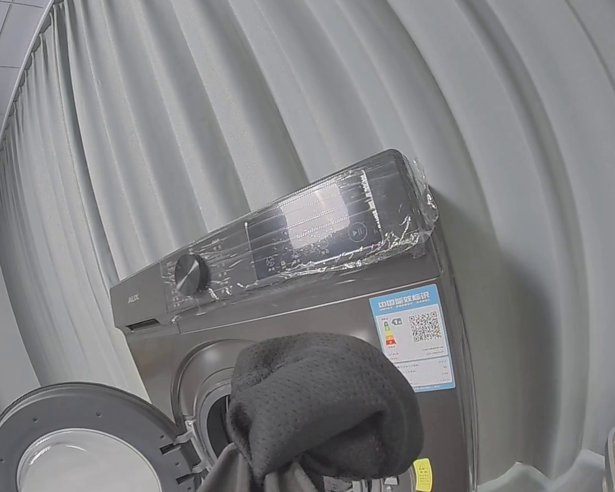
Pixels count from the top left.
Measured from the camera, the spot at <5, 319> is 2482 millimetres away.
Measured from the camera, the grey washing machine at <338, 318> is 319 millimetres away.
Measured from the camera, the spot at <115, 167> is 1128 millimetres away.
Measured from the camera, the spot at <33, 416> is 334 millimetres away.
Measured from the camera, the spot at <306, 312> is 334 millimetres away.
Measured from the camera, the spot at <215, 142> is 948 millimetres away.
